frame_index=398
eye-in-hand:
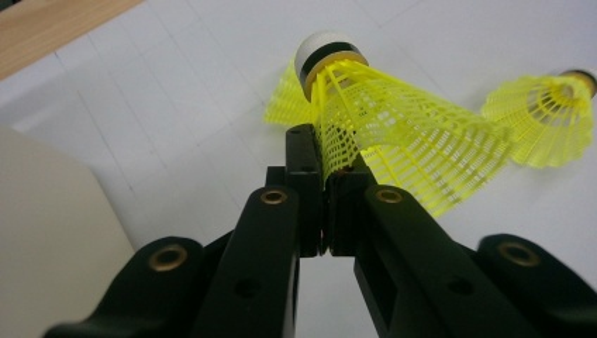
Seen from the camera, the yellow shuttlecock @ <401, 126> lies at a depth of 4.1 in.
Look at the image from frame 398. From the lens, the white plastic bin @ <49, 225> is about 5.8 in away.
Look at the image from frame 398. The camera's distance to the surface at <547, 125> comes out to 8.7 in.
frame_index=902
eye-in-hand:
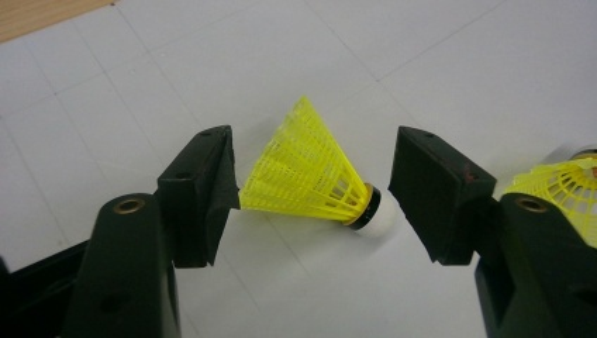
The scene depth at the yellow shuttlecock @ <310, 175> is 5.4 in.
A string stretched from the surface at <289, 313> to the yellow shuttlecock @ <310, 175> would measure 3.0 in.
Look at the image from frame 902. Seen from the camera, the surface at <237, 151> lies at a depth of 7.3 in.
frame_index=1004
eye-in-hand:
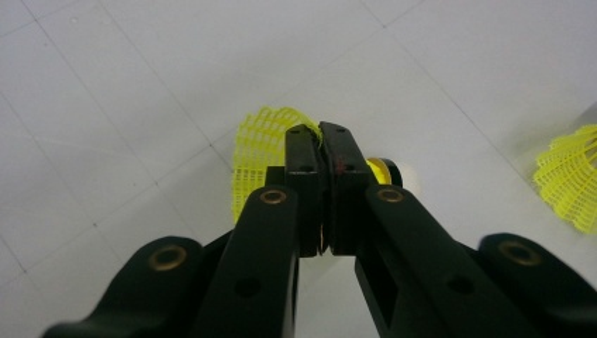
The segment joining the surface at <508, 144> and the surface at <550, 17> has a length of 3.9 in.
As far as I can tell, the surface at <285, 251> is 2.4 in from the camera.
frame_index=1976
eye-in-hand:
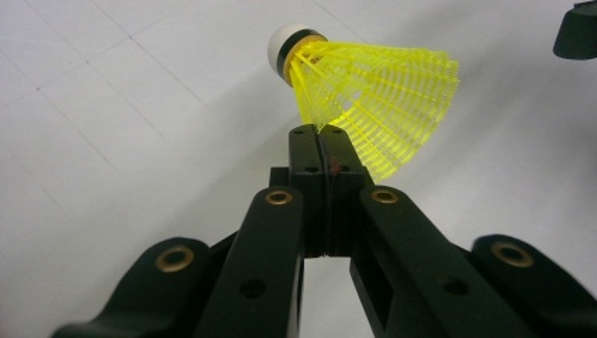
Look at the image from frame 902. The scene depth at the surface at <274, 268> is 6.5 in.
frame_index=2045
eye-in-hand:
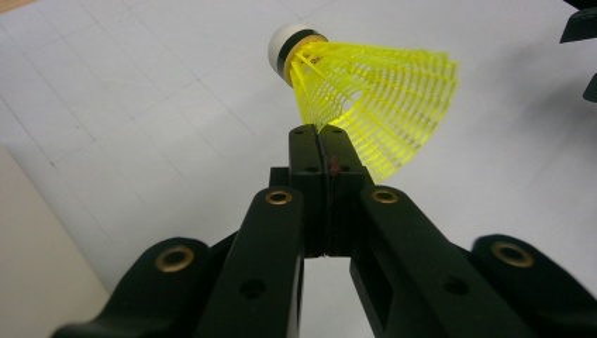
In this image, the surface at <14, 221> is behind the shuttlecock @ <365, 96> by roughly 2.6 in.
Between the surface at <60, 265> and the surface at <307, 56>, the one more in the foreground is the surface at <307, 56>.
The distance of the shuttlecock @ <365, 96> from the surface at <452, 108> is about 7.6 in.
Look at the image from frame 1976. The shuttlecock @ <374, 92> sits 4.7 in from the camera.
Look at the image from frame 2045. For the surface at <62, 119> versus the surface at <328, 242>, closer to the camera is the surface at <328, 242>.
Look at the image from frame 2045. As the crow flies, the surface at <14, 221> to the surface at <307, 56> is 8.1 in.
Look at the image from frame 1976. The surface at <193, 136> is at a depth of 6.9 in.
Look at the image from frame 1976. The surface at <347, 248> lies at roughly 3.1 in from the camera.
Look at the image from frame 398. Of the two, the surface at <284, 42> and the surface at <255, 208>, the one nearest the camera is the surface at <255, 208>.
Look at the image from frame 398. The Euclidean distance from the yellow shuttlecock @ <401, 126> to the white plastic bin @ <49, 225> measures 6.6 in.
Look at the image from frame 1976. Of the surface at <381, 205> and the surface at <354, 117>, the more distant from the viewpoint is the surface at <354, 117>.
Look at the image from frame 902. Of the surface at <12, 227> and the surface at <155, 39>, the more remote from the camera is the surface at <155, 39>.
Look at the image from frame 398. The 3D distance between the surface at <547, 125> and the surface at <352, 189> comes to 8.5 in.
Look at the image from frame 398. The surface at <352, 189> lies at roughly 3.5 in from the camera.
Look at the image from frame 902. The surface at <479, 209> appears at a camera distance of 3.1 in.
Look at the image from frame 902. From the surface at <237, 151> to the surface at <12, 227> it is 4.8 in.
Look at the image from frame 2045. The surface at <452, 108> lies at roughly 10.9 in from the camera.
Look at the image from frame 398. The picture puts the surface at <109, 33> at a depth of 10.7 in.
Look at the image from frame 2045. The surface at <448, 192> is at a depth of 9.4 in.
